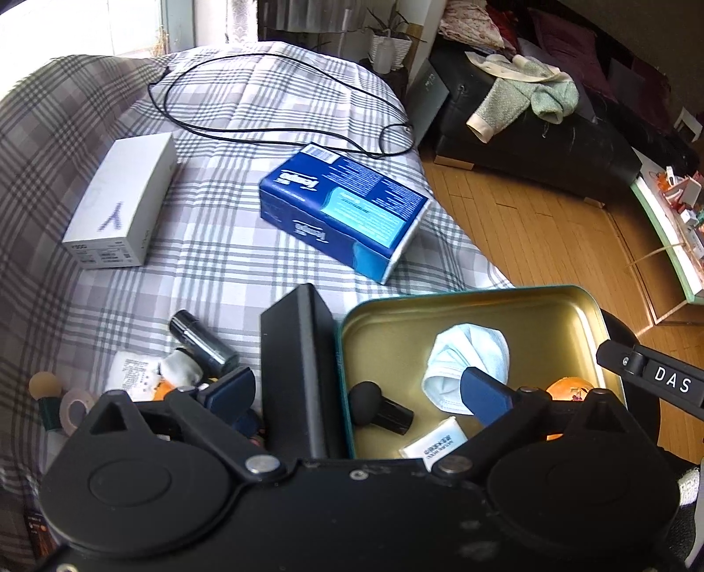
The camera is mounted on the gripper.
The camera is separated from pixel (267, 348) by 259 mm.
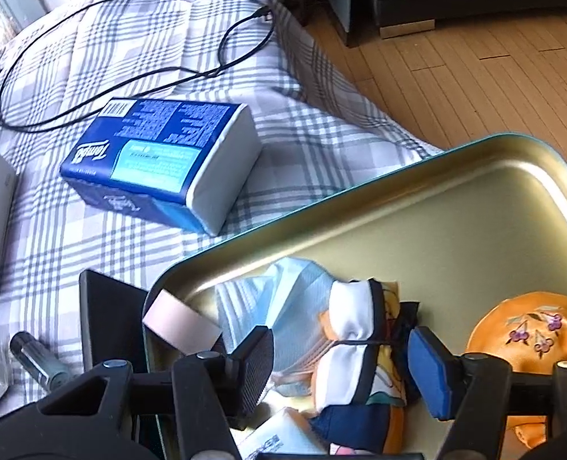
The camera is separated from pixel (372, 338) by 210 mm.
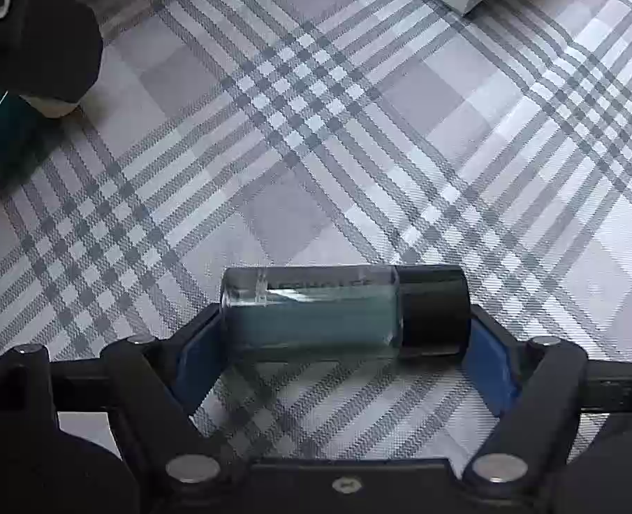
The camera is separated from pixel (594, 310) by 163 mm.
